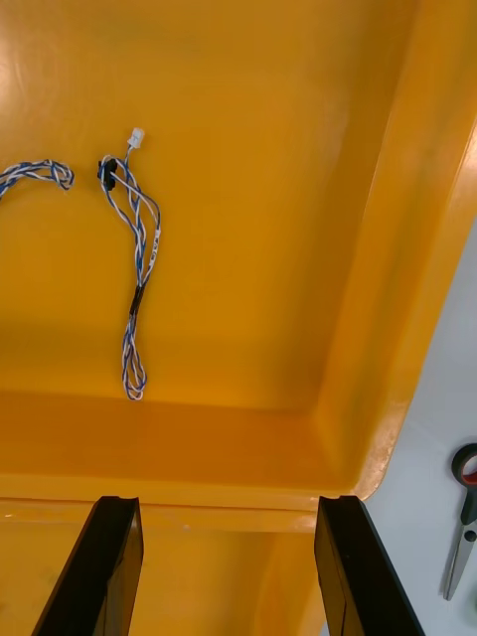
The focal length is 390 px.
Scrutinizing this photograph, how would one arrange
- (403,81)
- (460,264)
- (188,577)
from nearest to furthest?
(403,81), (460,264), (188,577)

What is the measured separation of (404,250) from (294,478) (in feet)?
0.44

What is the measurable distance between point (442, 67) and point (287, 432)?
0.21 meters

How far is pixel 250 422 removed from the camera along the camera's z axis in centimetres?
25.6

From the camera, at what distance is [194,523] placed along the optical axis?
0.21 meters

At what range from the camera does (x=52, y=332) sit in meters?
0.23

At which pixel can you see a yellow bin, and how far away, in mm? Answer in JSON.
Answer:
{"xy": [298, 200], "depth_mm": 219}

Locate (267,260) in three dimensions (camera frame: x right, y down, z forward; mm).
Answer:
(22, -33, 230)

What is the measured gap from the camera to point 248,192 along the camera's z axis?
215 mm

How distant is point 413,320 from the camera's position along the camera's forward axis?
0.593 feet

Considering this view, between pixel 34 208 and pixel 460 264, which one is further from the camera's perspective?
pixel 460 264

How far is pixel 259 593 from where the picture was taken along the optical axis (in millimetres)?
332

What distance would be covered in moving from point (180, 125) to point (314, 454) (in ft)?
0.66

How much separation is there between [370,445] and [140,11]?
24.1 centimetres

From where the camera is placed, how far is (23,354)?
0.773 ft

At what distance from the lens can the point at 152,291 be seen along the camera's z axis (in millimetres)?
229

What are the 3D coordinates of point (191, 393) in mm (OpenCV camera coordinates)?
(-25, 49, 257)

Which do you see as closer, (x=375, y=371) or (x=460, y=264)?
(x=375, y=371)
